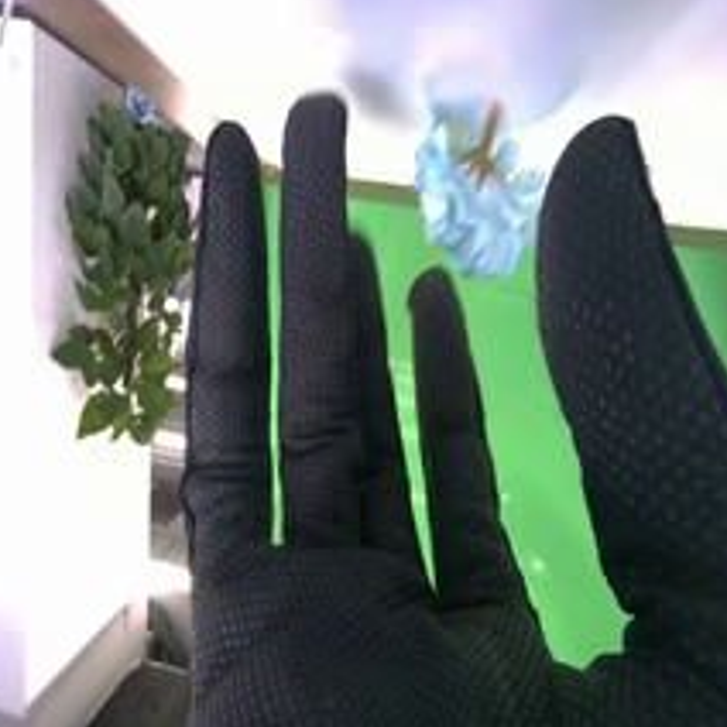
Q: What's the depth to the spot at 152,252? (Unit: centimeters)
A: It's 252.4 centimeters away.
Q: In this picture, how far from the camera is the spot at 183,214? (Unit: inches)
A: It's 104.7 inches away.
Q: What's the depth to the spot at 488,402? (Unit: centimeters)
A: Looks like 101.3 centimeters.
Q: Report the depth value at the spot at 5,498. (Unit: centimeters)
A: Estimated at 220.7 centimeters.
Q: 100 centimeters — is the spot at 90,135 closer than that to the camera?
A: No
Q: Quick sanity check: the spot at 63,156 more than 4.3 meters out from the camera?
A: No
